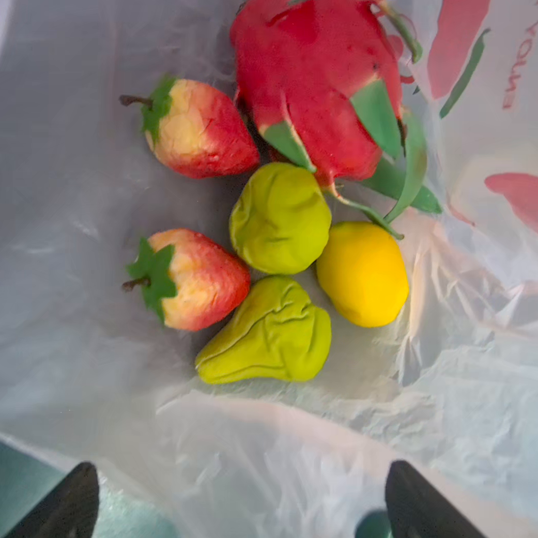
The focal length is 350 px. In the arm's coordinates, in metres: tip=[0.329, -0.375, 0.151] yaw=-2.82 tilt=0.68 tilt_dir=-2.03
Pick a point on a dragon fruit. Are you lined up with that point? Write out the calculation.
Dragon fruit: pixel (317, 56)
Where the gripper would land if it went straight down: (127, 380)
Error right in the picture ~ 0.082 m
Error up in the picture ~ 0.167 m
Picture right, in the arm's axes = (cos(yaw), sin(yaw)) = (cos(-2.82), sin(-2.82)) = (-0.949, -0.316)
Picture up, in the arm's axes = (-sin(yaw), cos(yaw)) = (0.316, -0.949)
Move = error right * picture right + error up * picture up = 0.082 * (-0.949, -0.316) + 0.167 * (0.316, -0.949) = (-0.025, -0.184) m
New position = tip + move = (0.329, -0.375) + (-0.025, -0.184) = (0.304, -0.559) m
Distance to move = sqrt((-0.025)**2 + (-0.184)**2) = 0.186 m
Lined up (within 0.02 m)? 0.186 >= 0.02, so no
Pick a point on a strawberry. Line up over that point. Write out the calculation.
Strawberry: pixel (193, 280)
Where the gripper would land if it went straight down: (127, 380)
Error right in the picture ~ 0.024 m
Error up in the picture ~ 0.056 m
Picture right, in the arm's axes = (cos(yaw), sin(yaw)) = (cos(-2.82), sin(-2.82)) = (-0.949, -0.316)
Picture up, in the arm's axes = (-sin(yaw), cos(yaw)) = (0.316, -0.949)
Move = error right * picture right + error up * picture up = 0.024 * (-0.949, -0.316) + 0.056 * (0.316, -0.949) = (-0.005, -0.061) m
New position = tip + move = (0.329, -0.375) + (-0.005, -0.061) = (0.324, -0.436) m
Distance to move = sqrt((-0.005)**2 + (-0.061)**2) = 0.061 m
Lined up to begin with (within 0.02 m)? 0.061 >= 0.02, so no
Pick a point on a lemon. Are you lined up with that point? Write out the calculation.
Lemon: pixel (362, 278)
Where the gripper would land if it went straight down: (127, 380)
Error right in the picture ~ 0.151 m
Error up in the picture ~ 0.059 m
Picture right, in the arm's axes = (cos(yaw), sin(yaw)) = (cos(-2.82), sin(-2.82)) = (-0.949, -0.316)
Picture up, in the arm's axes = (-sin(yaw), cos(yaw)) = (0.316, -0.949)
Move = error right * picture right + error up * picture up = 0.151 * (-0.949, -0.316) + 0.059 * (0.316, -0.949) = (-0.125, -0.104) m
New position = tip + move = (0.329, -0.375) + (-0.125, -0.104) = (0.204, -0.479) m
Distance to move = sqrt((-0.125)**2 + (-0.104)**2) = 0.163 m
Lined up (within 0.02 m)? 0.163 >= 0.02, so no
